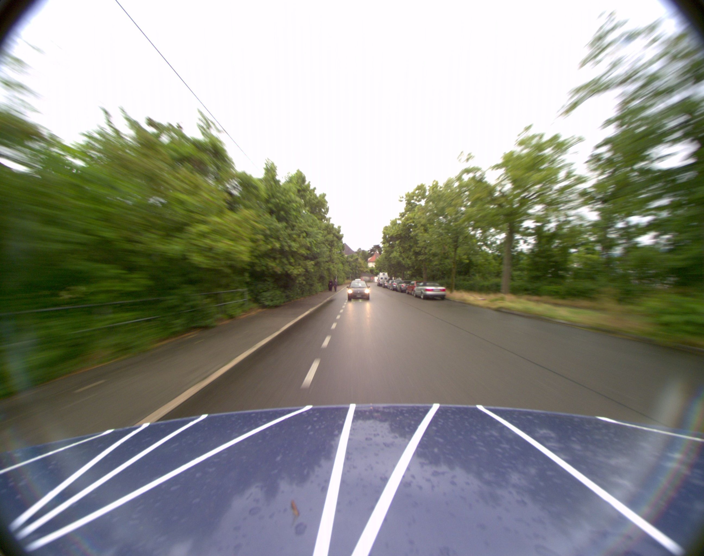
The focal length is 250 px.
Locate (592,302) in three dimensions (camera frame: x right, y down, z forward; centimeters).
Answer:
(1164, 105, 1203)

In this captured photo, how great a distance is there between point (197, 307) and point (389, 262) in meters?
42.3

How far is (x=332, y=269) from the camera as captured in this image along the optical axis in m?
31.7

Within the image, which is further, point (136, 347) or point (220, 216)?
point (220, 216)

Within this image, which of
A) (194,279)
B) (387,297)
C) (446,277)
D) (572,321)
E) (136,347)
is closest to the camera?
(136,347)

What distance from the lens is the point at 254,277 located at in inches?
467

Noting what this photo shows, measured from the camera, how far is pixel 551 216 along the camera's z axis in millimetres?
9011

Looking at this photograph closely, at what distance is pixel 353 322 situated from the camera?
31.0ft

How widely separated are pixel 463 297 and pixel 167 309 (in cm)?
1587

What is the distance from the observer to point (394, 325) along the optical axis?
336 inches

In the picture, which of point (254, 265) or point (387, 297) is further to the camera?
point (387, 297)

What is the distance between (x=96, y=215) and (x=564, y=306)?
18.8m

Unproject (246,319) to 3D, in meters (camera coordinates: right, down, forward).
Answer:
(-4.25, 1.55, 9.86)

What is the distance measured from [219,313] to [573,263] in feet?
76.8

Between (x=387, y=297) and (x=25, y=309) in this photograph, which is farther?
(x=387, y=297)

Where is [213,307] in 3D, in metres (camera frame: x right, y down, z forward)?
(-4.79, 0.91, 8.47)

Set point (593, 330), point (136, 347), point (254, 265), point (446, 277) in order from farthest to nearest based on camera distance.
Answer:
point (446, 277), point (254, 265), point (593, 330), point (136, 347)

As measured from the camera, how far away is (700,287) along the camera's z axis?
9025 mm

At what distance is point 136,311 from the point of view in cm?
563

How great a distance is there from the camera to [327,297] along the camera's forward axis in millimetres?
21341

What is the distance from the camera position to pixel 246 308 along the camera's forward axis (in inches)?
424

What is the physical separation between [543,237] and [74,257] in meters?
20.7

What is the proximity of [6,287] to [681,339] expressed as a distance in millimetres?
11937
